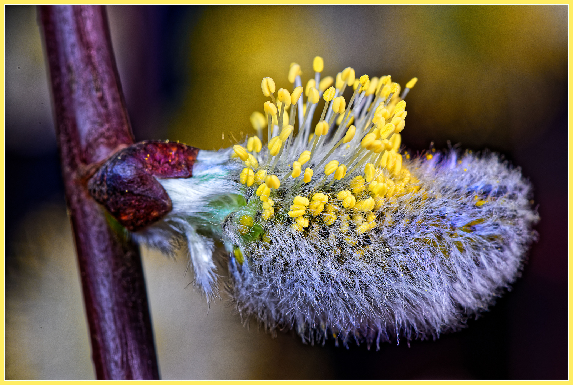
Say the depth of the reddish purple branch. 2.5 cm
what depth is the dark red bud scale at 2.2 cm
Looking at this photo, what's the depth of the willow flower? 2.2 cm
Camera-to-spot at (272,165) range? 2.3 cm
How far does the spot at (32,35) lie from the point of view of this shot? 3.6 cm
